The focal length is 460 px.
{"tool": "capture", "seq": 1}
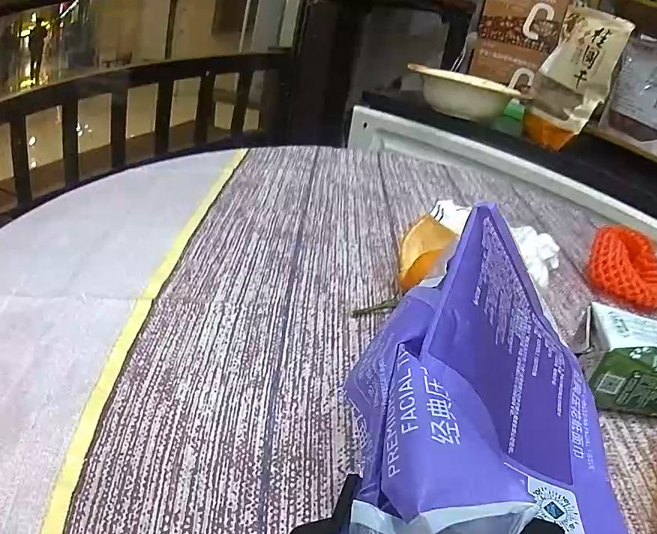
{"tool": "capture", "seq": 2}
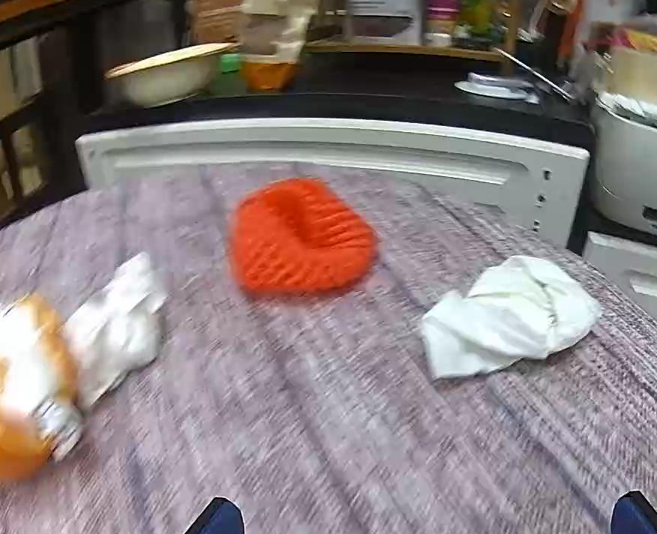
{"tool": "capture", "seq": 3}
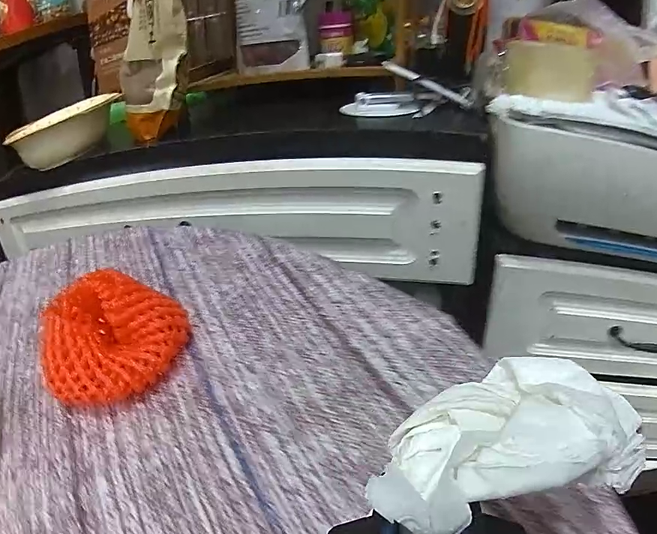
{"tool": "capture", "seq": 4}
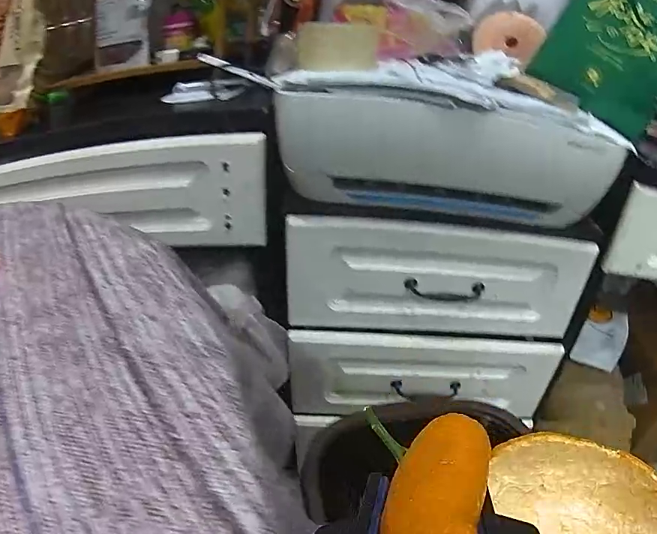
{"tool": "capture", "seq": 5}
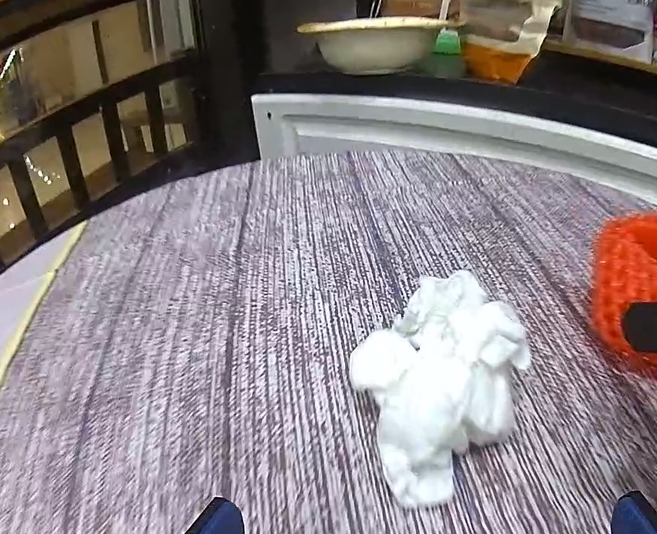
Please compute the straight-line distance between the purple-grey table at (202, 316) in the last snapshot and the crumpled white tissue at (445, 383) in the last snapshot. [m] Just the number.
0.147
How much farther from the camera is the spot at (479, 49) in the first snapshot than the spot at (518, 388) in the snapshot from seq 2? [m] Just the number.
0.734
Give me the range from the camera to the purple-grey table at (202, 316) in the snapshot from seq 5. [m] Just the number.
0.241
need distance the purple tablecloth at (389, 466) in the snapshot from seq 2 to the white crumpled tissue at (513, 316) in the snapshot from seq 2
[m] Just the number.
0.096
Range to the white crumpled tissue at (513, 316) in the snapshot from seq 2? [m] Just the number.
0.211
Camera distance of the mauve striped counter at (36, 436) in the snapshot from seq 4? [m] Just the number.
0.174
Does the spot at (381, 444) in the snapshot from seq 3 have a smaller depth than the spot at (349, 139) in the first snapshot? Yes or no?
yes
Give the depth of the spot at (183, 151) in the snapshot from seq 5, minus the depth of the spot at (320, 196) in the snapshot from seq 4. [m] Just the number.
0.714
